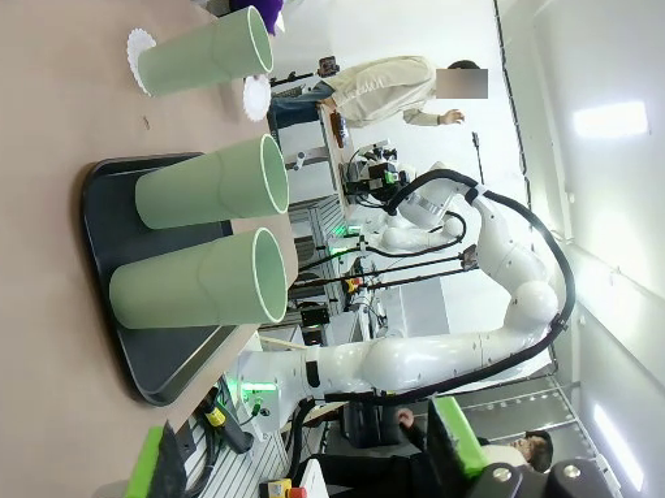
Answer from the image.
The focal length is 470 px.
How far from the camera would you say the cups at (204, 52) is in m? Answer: 0.51
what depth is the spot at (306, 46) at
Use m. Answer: 3.04
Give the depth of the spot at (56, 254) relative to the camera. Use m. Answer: 0.35
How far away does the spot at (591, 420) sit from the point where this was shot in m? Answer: 3.51
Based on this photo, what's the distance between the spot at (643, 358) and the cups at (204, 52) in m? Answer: 3.36
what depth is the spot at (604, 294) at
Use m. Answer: 3.21
